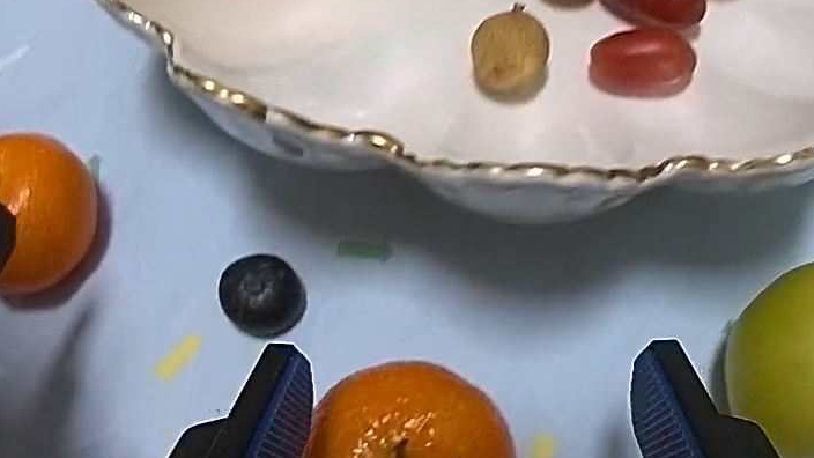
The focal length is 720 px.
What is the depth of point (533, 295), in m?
0.180
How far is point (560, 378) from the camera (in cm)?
16.9
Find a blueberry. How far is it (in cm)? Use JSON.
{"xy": [264, 294], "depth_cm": 17.0}
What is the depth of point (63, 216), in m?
0.166
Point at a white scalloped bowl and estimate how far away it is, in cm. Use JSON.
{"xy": [334, 59], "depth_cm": 20.9}
